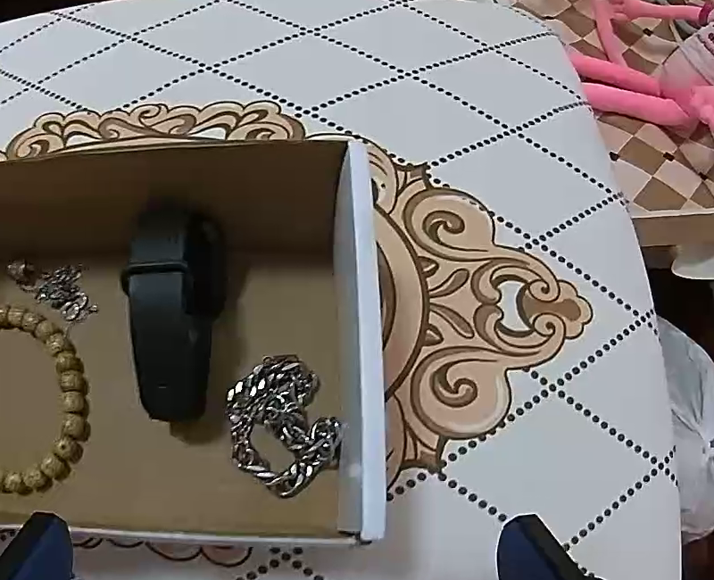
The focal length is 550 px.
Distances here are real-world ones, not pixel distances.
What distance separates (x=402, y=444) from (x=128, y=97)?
0.225 m

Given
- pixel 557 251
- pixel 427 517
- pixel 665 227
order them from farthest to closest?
pixel 665 227 > pixel 557 251 > pixel 427 517

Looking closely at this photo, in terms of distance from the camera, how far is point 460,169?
0.263 metres

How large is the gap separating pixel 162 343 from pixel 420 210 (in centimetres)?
13.4

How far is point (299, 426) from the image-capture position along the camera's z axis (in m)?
0.200

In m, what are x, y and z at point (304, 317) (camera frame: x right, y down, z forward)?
(-0.021, 0.011, 0.220)

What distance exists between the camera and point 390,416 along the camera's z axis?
20.9cm

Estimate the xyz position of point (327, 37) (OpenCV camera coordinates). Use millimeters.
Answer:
(-13, -148, 298)

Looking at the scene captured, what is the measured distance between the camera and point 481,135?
275 mm

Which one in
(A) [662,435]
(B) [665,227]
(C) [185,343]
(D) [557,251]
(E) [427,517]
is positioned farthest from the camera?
(B) [665,227]

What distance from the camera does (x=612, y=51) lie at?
0.656 meters

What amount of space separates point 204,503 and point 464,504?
9.9 centimetres

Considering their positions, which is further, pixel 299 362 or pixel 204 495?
pixel 299 362

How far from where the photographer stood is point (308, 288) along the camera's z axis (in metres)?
0.225

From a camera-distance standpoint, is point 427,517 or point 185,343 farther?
point 427,517

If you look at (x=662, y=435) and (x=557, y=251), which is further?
(x=557, y=251)

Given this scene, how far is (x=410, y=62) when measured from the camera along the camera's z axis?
0.964 ft

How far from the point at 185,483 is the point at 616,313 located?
203mm

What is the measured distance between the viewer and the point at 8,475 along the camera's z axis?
0.578ft

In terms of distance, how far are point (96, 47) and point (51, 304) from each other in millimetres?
175

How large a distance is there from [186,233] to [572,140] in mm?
215

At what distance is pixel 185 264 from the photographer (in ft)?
0.563

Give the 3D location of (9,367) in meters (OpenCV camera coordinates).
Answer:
(-0.146, 0.029, 0.198)
